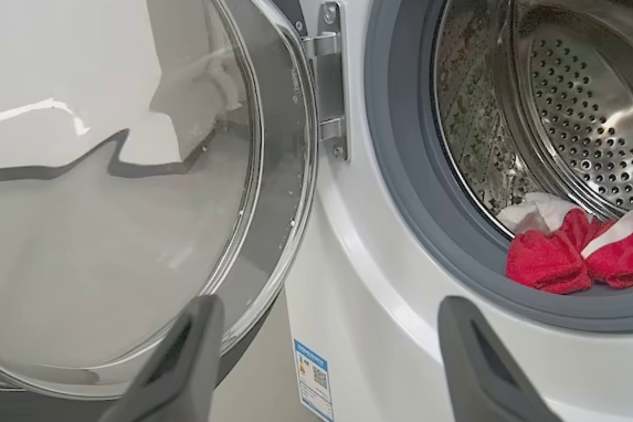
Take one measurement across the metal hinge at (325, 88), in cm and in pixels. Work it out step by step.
Real size ≈ 12.3 cm
Edges: (322, 5), (327, 144)
Size in pixels = √((327 - 322)² + (144 - 5)²) = 139 px
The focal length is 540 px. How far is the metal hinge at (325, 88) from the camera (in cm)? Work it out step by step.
Depth = focal length × real size / size in pixels = 540 × 12.3 / 139 = 47.8 cm
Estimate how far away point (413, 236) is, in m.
0.49
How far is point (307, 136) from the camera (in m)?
0.48
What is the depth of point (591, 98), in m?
0.66
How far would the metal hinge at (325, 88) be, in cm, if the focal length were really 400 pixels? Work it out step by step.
Depth = focal length × real size / size in pixels = 400 × 12.3 / 139 = 35.4 cm
